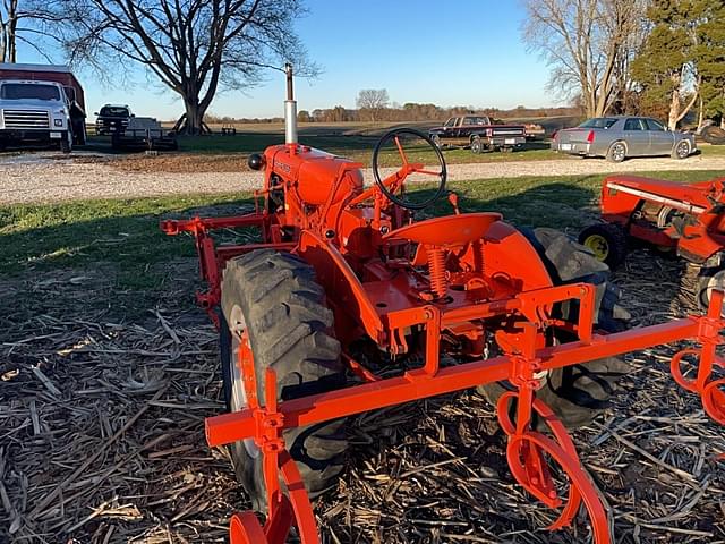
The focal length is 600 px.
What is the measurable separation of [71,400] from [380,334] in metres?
2.34

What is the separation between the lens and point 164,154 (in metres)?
23.5

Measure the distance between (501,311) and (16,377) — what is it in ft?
10.9

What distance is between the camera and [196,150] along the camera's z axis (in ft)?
84.8

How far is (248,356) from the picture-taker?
2.97m

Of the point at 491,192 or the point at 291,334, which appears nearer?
the point at 291,334

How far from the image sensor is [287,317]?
8.29 ft

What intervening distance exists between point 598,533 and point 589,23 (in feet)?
132

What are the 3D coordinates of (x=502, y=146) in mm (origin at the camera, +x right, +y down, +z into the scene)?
(6125, -5480, 26438)

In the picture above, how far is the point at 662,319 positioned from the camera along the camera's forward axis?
17.9ft

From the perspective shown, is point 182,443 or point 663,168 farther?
point 663,168

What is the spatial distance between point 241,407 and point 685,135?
24344mm

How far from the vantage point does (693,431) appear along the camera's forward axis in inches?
142

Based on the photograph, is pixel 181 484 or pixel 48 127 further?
pixel 48 127

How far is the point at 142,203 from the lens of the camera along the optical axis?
35.7ft

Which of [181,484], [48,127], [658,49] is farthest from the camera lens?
[658,49]

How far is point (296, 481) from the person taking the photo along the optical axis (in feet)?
6.89

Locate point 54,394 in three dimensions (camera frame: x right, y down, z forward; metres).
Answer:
(-1.98, 0.79, 3.90)

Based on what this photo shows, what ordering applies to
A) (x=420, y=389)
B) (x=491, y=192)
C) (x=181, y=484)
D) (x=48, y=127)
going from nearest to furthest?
(x=420, y=389)
(x=181, y=484)
(x=491, y=192)
(x=48, y=127)

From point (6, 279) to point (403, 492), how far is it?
201 inches

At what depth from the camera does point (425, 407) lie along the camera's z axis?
3770mm

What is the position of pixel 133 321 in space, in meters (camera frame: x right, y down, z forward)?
(-1.96, 0.42, 5.17)

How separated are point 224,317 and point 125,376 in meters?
1.42
